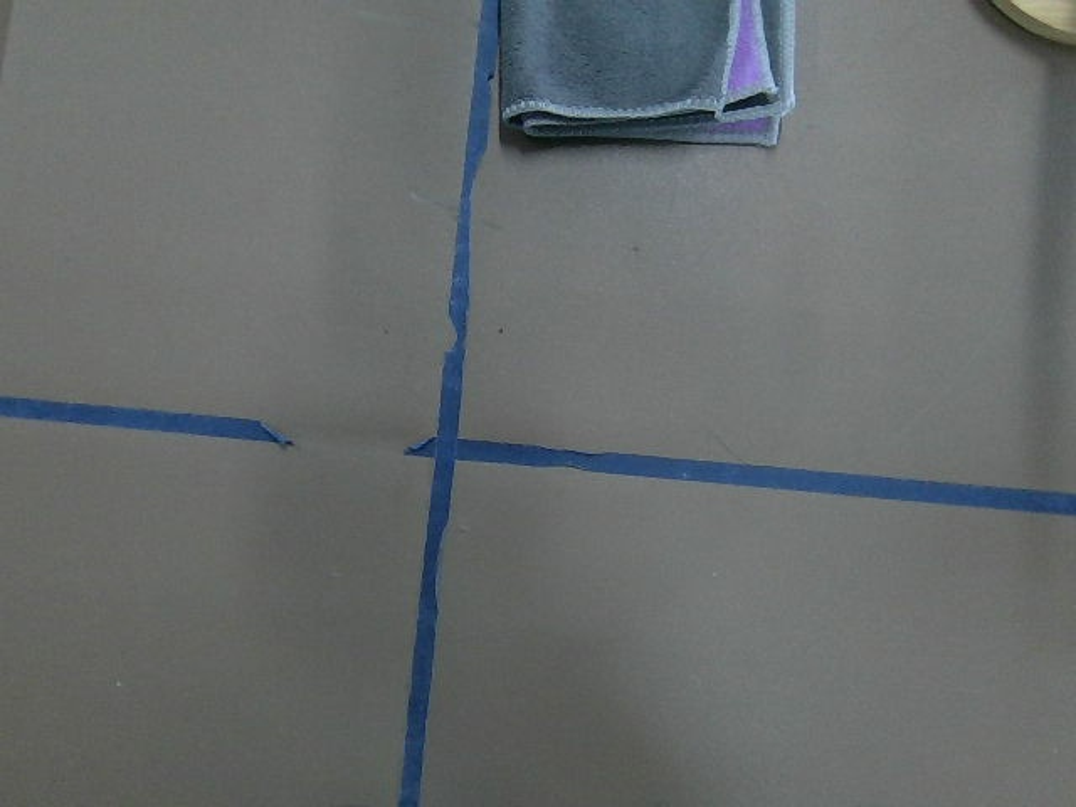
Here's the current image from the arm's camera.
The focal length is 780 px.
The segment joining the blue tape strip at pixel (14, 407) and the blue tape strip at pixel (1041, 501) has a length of 486 mm.
